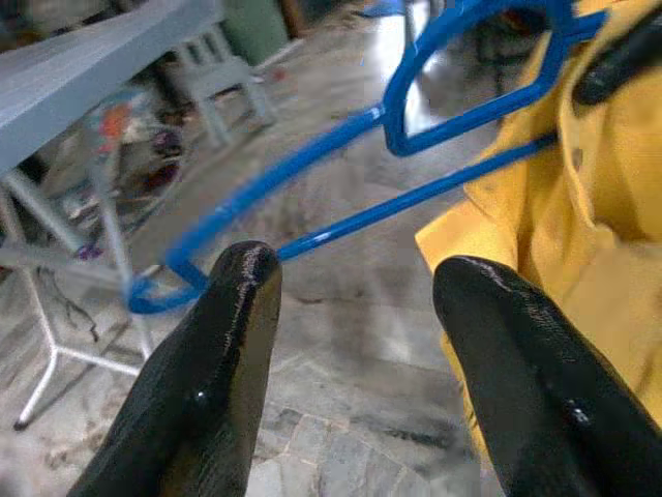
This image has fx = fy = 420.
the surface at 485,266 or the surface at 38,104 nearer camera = surface at 485,266
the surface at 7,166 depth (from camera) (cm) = 50.5
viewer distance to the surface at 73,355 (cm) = 101.3
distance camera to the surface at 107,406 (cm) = 104.0
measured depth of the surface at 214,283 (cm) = 7.9
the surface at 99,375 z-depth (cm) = 111.9
